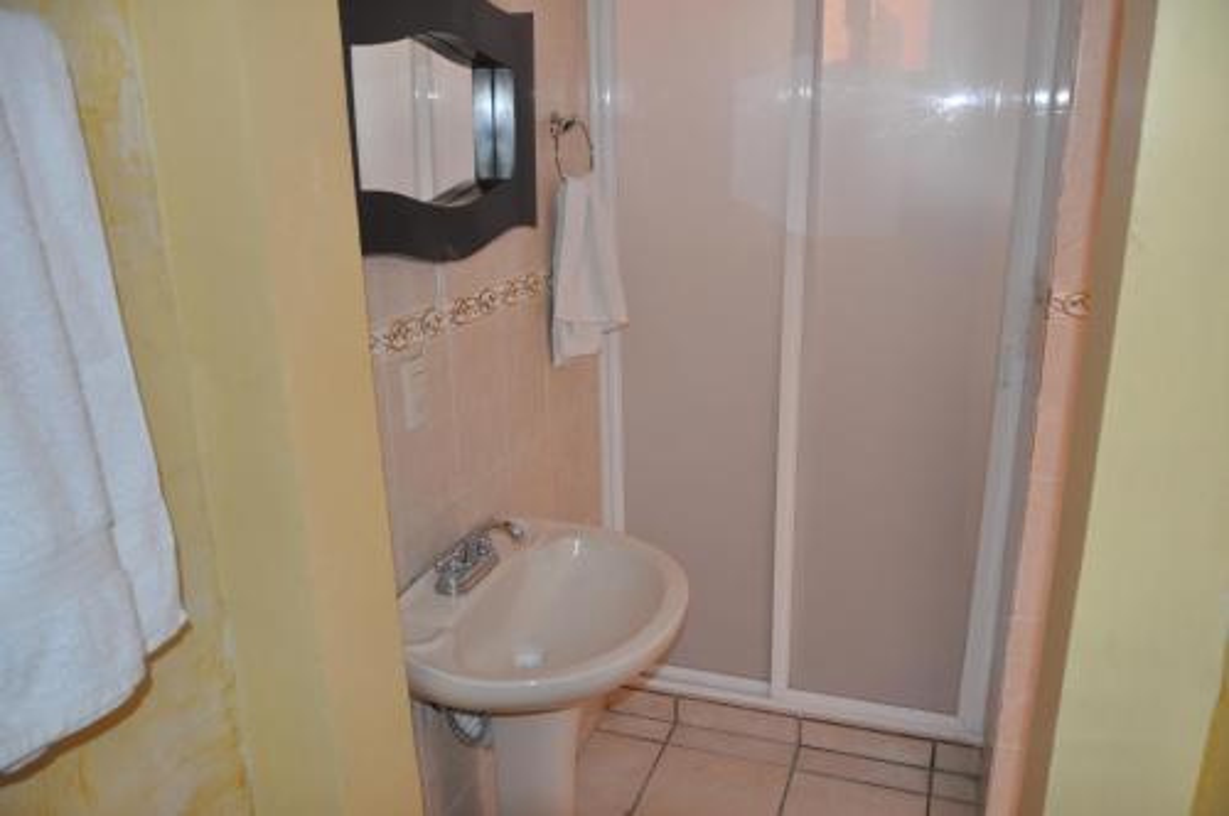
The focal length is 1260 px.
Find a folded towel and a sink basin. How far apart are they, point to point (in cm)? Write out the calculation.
Folded towel: pixel (583, 274), depth ≈ 226.8 cm
Sink basin: pixel (544, 623), depth ≈ 194.6 cm
Gap in the image plane ≈ 57.6 cm
Depth gap = 226.8 - 194.6 = 32.2 cm
Total distance = √(gap in the image plane² + depth gap²) = √(57.6² + 32.2²) = 66.0 cm
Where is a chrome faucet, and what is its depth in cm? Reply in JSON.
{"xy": [473, 556], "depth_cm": 187.3}
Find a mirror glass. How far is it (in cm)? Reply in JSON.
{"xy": [416, 121], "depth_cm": 179.1}
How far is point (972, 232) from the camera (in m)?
2.265
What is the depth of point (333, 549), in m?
1.291
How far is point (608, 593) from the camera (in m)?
1.966
